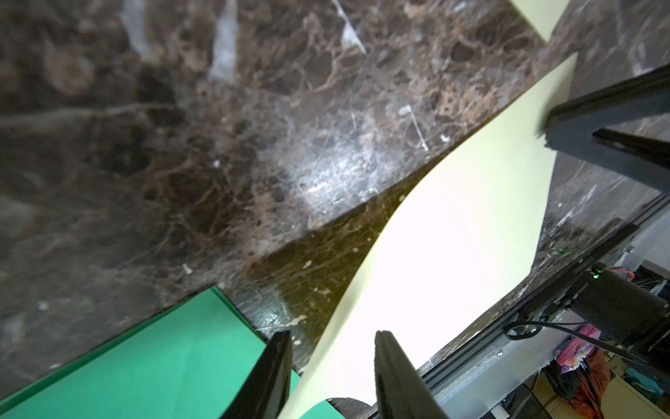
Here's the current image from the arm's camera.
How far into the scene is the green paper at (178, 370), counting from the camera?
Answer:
98 millimeters.
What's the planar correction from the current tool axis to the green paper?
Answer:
64 millimeters left; 12 millimeters down.
